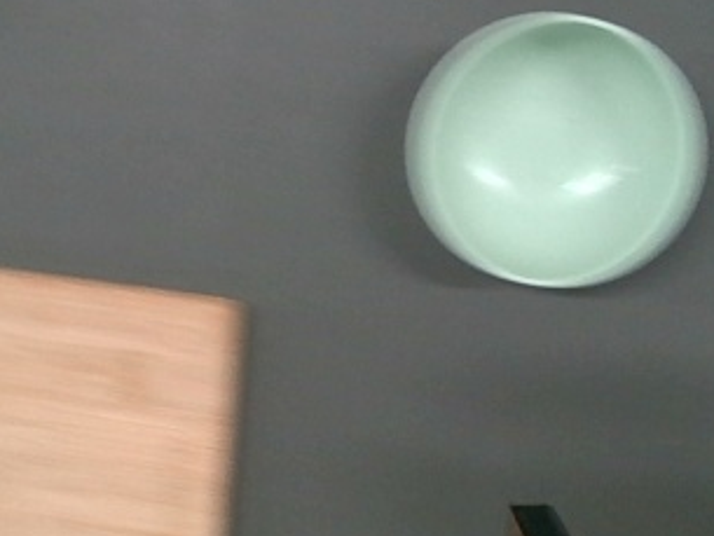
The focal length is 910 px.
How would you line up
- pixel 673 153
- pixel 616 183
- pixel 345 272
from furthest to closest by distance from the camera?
1. pixel 345 272
2. pixel 616 183
3. pixel 673 153

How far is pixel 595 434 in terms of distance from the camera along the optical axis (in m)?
0.531

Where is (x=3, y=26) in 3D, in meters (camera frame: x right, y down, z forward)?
(-0.211, -0.143, 0.521)

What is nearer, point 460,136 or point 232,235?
point 460,136

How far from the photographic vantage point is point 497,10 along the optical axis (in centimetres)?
49.6

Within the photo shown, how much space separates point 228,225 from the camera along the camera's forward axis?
52.9cm

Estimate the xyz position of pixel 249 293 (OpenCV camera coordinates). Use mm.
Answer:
(-64, 15, 535)

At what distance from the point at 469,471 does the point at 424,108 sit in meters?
0.212

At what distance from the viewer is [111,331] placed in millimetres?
533

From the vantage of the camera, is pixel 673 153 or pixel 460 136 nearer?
pixel 673 153

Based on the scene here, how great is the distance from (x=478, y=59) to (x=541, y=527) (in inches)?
14.01

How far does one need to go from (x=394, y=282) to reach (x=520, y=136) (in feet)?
0.355

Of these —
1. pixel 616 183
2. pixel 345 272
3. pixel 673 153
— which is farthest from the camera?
pixel 345 272

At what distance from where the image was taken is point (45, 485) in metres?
0.556

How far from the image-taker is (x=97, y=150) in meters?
0.528

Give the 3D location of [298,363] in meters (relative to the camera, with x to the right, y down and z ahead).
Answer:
(-0.035, 0.056, 0.539)

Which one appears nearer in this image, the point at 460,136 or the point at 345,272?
the point at 460,136

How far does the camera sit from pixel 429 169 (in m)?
0.473

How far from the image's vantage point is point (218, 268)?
53.4 cm

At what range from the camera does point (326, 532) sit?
1.823 feet

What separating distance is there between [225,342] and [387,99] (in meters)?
0.168

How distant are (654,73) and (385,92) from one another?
14.4cm

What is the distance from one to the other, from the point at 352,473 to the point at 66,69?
29.4cm
